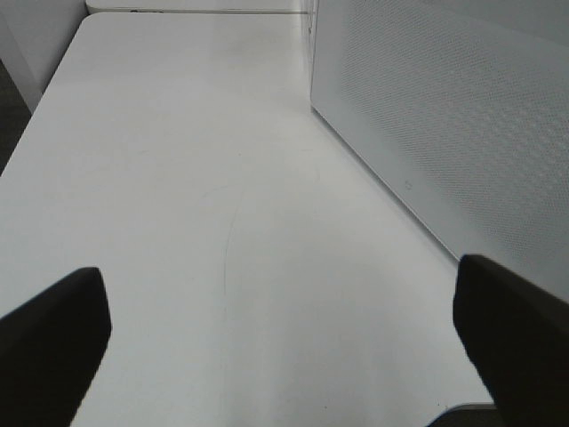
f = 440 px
Is the spot at x=460, y=364 less than 0.7 meters away from where the picture was taken?
Yes
For the spot at x=172, y=116 and the spot at x=106, y=327, whose distance to the camera is larger?
spot at x=172, y=116
I'm trying to figure out how much farther back the spot at x=255, y=80 is than the spot at x=83, y=374. Any idea? [metres] Number only.
0.496
Please compute the straight-line distance between the spot at x=296, y=350 and the spot at x=172, y=116. [metres] Number only.
0.332
Along the viewing direction, how far away is the spot at x=141, y=312? [metres] Number only.
0.382
What is the depth value of the spot at x=296, y=350? [metres] Number only.
0.360
Tell me how far it is between the spot at x=106, y=327 and the spot at x=255, y=80. [metres] Number only.
0.520
